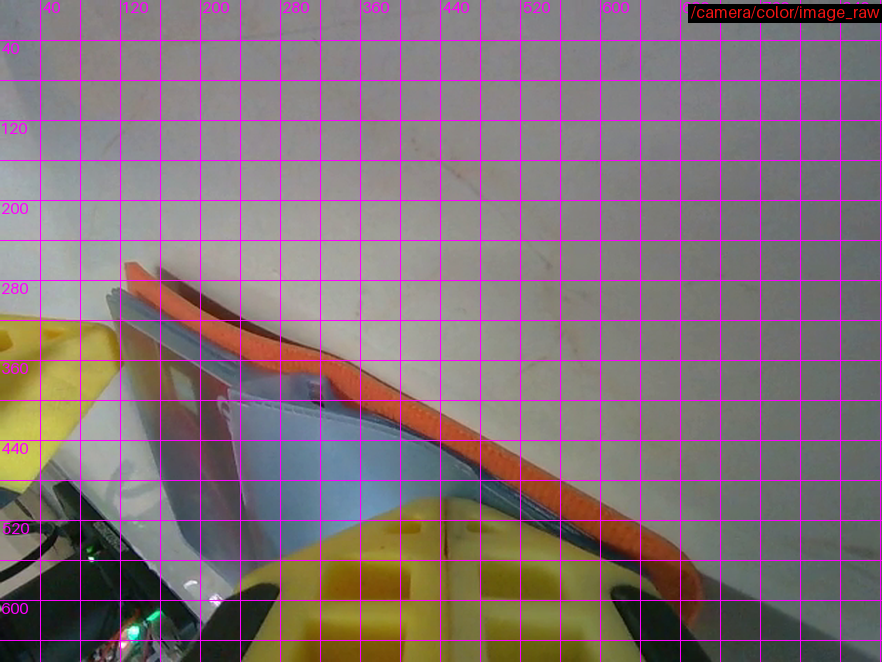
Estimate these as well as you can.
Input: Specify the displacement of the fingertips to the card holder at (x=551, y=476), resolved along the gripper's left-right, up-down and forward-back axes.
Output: 1.6 cm right; 1.6 cm up; 0.6 cm back.
